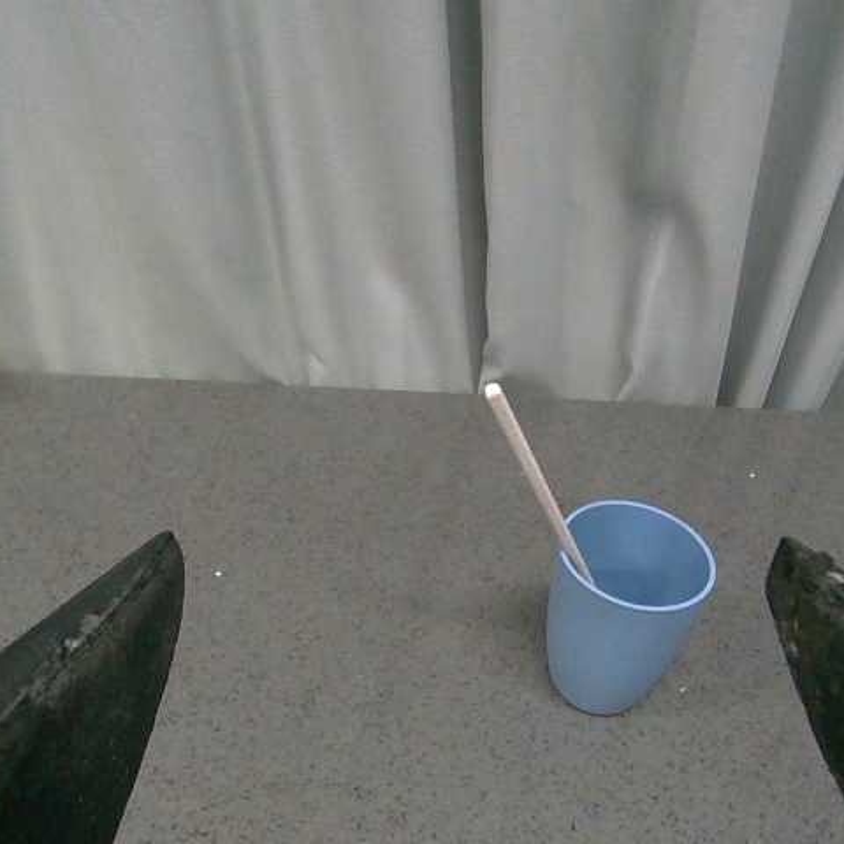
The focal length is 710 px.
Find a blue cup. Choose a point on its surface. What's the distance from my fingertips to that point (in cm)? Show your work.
Where the fingertips would meet: at (478, 559), depth ≈ 10.2 cm
Blue cup: at (626, 607), depth ≈ 32.5 cm
Ahead = object depth − fingertip depth = 32.5 − 10.2 = 22.3 cm
Right of the fingertips ≈ 9.1 cm
Down from the fingertips ≈ 6.3 cm
Straight-line distance = √(ahead² + right² + down²) = √(22.3² + 9.1² + 6.3²) = 24.9 cm
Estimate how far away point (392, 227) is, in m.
0.59
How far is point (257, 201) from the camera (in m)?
0.58
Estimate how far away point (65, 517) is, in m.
0.51
